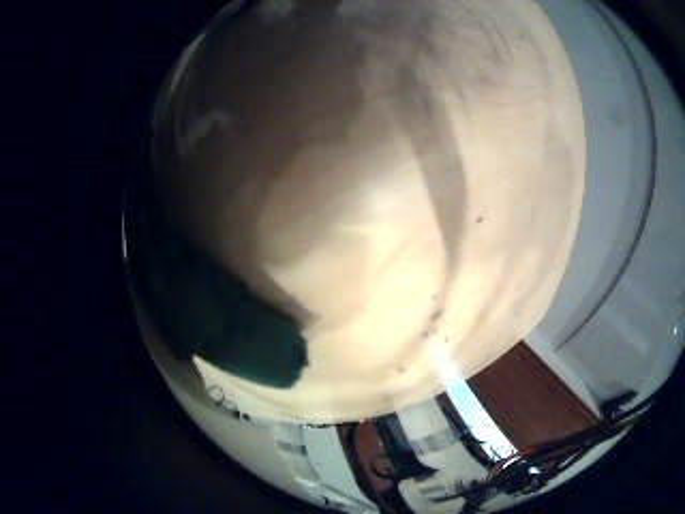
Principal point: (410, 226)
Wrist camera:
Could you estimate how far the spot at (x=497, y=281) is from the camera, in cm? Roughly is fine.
The spot at (x=497, y=281) sits about 10 cm away.
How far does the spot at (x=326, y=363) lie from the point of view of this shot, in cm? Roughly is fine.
Depth: 7 cm.
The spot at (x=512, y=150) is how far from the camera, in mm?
Roughly 63 mm.
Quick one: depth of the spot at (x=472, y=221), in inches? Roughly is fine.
3 in, roughly.
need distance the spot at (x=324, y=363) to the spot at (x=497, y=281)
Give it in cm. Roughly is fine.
I'd say 12 cm.
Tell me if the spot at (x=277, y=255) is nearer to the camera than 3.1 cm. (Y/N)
N
